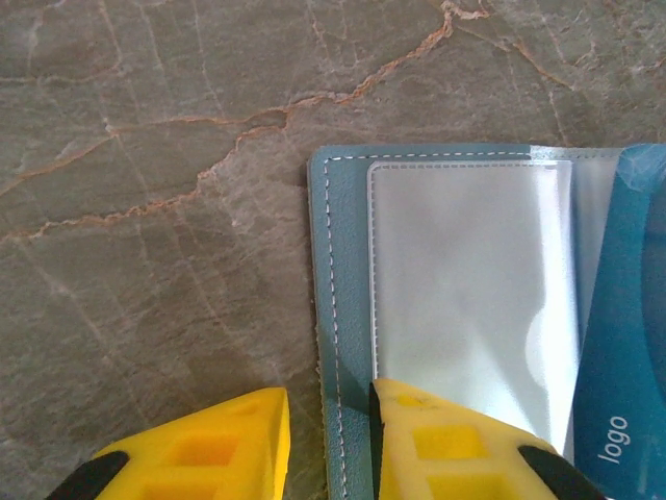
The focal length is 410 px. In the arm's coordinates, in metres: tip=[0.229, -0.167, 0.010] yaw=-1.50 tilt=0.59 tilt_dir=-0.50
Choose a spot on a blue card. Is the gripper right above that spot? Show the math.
Blue card: at (625, 344)
Going straight down, the gripper lands at: (331, 401)
Offset right in the image ≈ 0.072 m
Offset up in the image ≈ 0.010 m
Image right, in the arm's axes = (cos(yaw), sin(yaw)) = (cos(-1.50), sin(-1.50)) = (0.071, -0.997)
Image up, in the arm's axes = (-sin(yaw), cos(yaw)) = (0.997, 0.071)
Move = offset right * image right + offset up * image up = 0.072 * (0.071, -0.997) + 0.010 * (0.997, 0.071) = (0.015, -0.071) m
New position = tip + move = (0.229, -0.167) + (0.015, -0.071) = (0.244, -0.238) m
Distance to move = sqrt(0.015^2 + (-0.071)^2) = 0.073 m
Lined up (within 0.02 m)? 0.073 >= 0.02, so no
